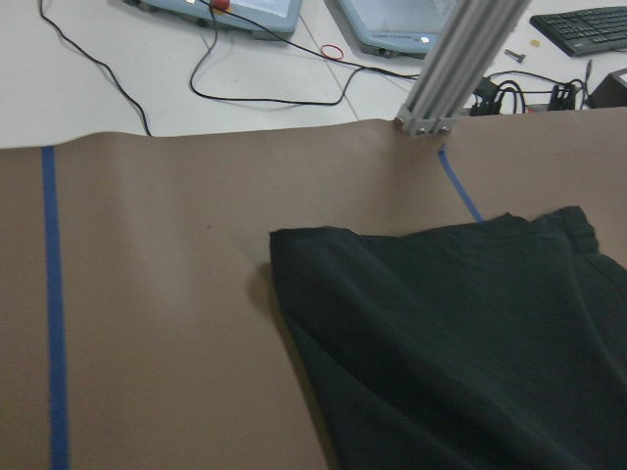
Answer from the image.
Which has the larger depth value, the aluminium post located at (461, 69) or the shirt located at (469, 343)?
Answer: the aluminium post
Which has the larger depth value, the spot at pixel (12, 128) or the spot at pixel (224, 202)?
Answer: the spot at pixel (12, 128)
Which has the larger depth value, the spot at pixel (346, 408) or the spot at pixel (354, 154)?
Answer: the spot at pixel (354, 154)
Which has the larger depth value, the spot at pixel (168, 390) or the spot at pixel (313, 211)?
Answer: the spot at pixel (313, 211)
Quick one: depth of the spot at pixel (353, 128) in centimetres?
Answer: 51.5cm
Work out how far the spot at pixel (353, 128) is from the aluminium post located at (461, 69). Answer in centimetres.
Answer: 12.8cm
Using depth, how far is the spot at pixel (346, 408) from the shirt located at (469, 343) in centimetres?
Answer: 12.9cm
